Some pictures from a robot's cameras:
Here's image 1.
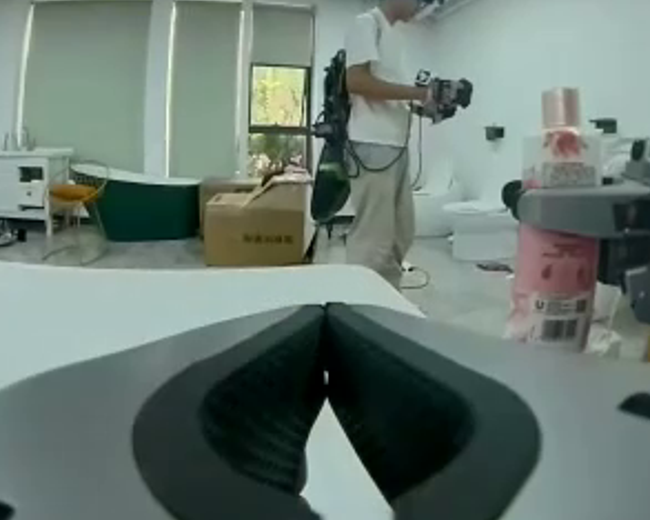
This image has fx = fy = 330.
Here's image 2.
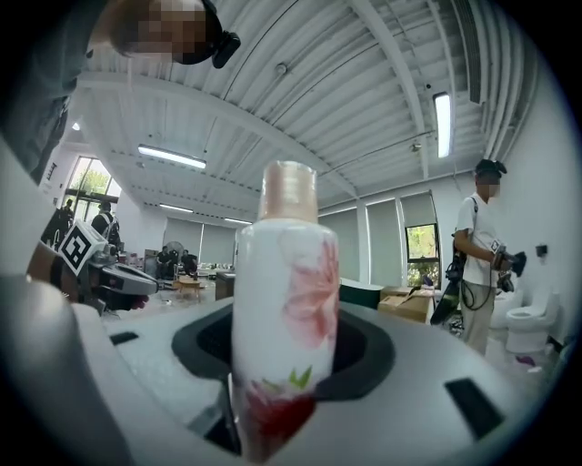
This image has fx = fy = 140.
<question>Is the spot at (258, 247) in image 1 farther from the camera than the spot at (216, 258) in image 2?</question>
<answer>no</answer>
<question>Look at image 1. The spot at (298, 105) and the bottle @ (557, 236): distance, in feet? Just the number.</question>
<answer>12.1</answer>
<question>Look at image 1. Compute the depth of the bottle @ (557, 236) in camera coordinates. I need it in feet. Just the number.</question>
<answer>0.6</answer>
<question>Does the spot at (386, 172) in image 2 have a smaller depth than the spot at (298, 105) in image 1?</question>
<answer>yes</answer>
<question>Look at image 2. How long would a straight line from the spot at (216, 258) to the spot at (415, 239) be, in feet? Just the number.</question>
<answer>23.3</answer>
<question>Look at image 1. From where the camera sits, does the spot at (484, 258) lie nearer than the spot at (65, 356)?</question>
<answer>no</answer>
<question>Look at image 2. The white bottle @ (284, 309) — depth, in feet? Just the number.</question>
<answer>0.2</answer>
